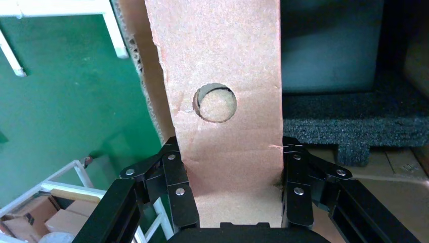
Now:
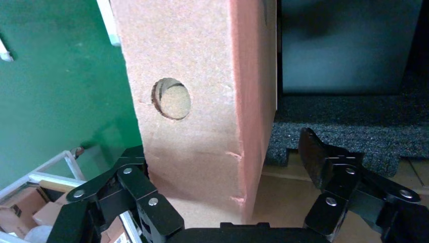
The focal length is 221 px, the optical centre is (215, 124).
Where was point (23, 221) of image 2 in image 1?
[35, 229]
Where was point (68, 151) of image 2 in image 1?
[77, 161]
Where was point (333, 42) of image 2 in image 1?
[310, 47]
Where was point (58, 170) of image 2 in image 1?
[68, 179]
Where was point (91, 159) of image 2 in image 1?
[100, 168]
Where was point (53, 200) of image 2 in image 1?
[64, 208]
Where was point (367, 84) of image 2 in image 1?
[343, 83]
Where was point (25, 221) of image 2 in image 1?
[37, 229]
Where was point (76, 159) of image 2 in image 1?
[85, 168]
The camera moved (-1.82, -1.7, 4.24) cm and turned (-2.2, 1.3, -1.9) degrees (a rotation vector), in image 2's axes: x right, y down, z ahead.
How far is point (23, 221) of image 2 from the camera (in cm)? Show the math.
Same point in image 1: (35, 229)
Lens distortion: small
With the camera's turn undone = (35, 229) rotated by (2.2, -1.3, 1.9) degrees = (26, 215)
Shift in y = 215 - 221 = -6 px, too small to triangulate
Depth by eye ~ 114.4 cm
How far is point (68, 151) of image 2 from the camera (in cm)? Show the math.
Same point in image 1: (77, 161)
Lens distortion: small
With the camera's turn undone = (77, 161) rotated by (2.2, -1.3, 1.9) degrees = (70, 148)
Shift in y = 148 - 151 = -3 px, too small to triangulate
Depth by eye ~ 148.0 cm
